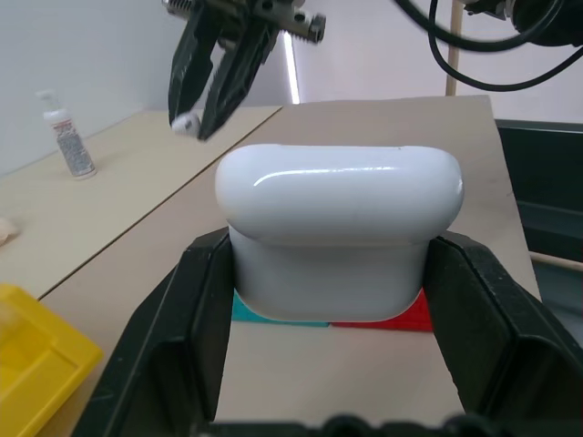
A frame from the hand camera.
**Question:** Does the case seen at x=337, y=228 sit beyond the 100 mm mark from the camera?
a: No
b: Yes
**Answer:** a

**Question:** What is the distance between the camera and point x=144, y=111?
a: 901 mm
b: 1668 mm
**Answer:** a

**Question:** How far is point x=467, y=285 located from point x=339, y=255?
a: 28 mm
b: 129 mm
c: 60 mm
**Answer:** a

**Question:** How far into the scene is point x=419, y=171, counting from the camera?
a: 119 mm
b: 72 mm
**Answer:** b

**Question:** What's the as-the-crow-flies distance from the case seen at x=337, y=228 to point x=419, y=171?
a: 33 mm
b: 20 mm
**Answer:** b

